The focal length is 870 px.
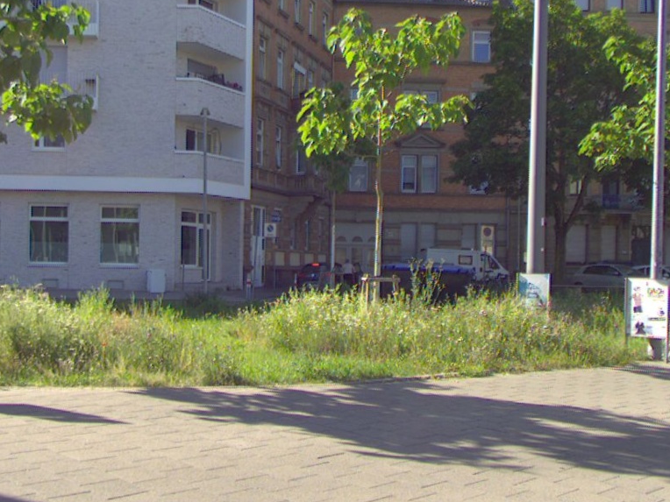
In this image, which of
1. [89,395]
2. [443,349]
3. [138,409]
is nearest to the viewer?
[138,409]

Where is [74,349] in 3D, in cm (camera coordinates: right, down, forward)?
(-303, 110, 982)

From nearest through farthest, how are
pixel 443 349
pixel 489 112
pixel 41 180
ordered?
pixel 443 349 < pixel 41 180 < pixel 489 112

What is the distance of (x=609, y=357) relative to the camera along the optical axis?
43.1ft

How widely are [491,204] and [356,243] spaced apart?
8.04 m

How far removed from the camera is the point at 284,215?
139 feet

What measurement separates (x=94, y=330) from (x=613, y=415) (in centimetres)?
569

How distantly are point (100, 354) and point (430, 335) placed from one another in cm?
476

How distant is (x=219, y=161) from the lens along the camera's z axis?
35.1 m

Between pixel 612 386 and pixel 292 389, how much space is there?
4.07 m

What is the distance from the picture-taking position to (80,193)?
1318 inches

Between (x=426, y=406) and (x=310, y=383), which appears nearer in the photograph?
(x=426, y=406)

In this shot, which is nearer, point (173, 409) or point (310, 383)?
point (173, 409)

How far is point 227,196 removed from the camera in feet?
123

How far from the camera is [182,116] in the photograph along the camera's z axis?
34929 millimetres

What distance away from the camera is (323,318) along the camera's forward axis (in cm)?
1272

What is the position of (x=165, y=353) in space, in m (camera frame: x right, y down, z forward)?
(-1.98, 1.15, 9.94)

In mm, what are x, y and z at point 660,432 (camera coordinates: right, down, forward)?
(2775, 1517, 7962)

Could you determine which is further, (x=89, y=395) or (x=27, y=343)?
(x=27, y=343)

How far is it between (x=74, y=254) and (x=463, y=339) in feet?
80.0

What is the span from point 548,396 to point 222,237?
28992 mm

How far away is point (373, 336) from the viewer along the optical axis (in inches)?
475

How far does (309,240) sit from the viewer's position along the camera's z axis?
46980 millimetres
